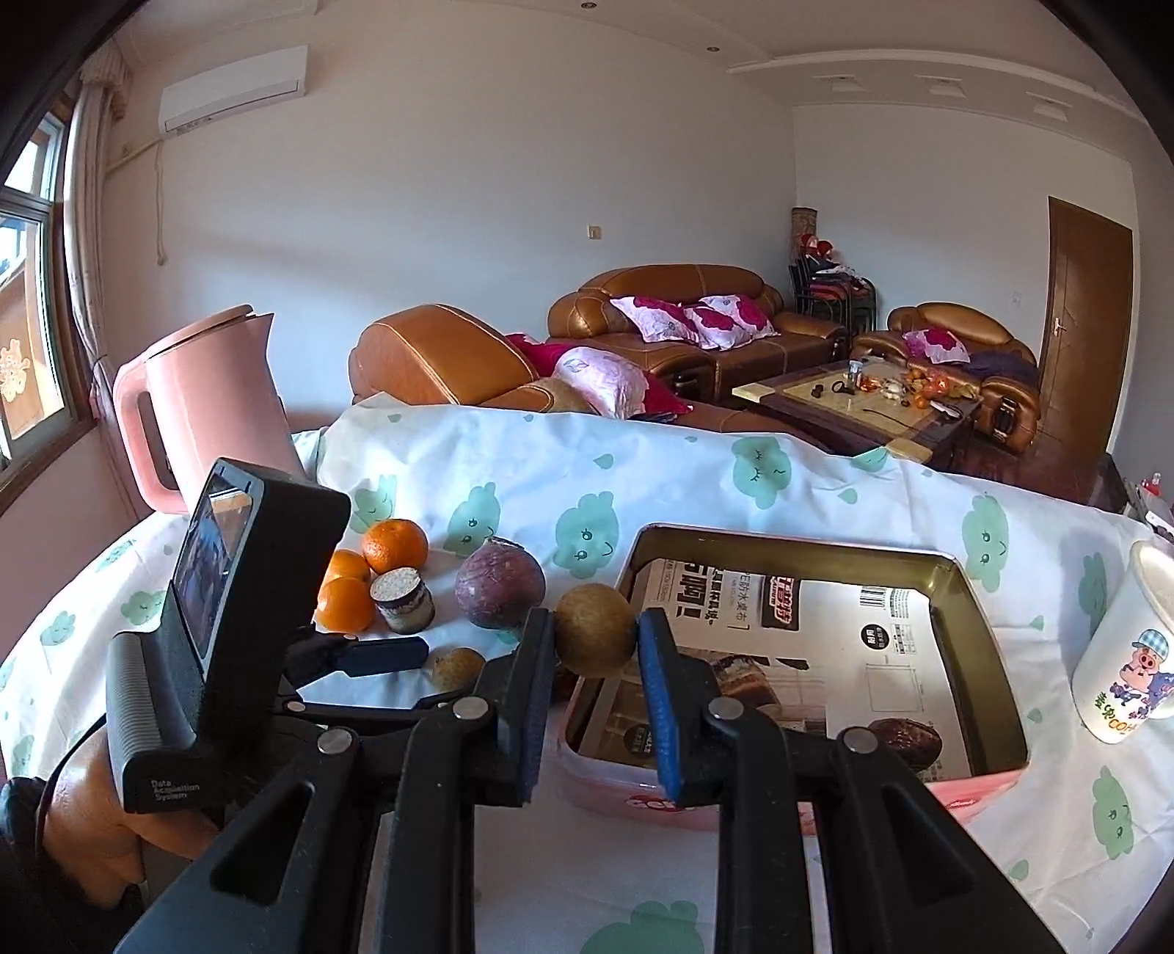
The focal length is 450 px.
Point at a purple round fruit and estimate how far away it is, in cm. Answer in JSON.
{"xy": [499, 588], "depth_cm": 22.8}
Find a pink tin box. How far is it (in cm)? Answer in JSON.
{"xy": [952, 627], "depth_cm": 19.8}
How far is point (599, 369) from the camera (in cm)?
134.2
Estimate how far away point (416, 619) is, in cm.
24.9
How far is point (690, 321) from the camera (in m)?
2.396
